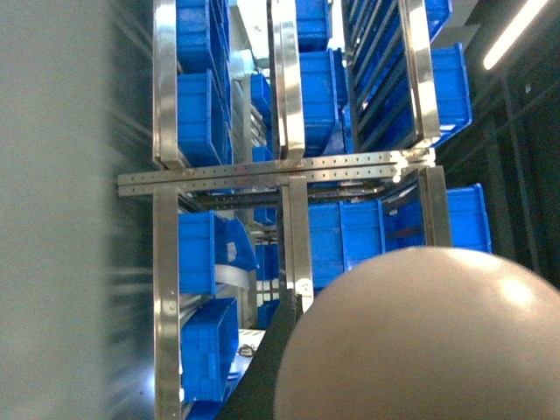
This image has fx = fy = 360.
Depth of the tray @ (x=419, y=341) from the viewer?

0.06 metres.

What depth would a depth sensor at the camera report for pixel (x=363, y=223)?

1.43 metres.

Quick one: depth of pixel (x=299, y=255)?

1.39 metres.

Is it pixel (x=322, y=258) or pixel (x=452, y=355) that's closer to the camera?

Pixel (x=452, y=355).

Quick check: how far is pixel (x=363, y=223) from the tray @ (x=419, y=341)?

1.40 metres.

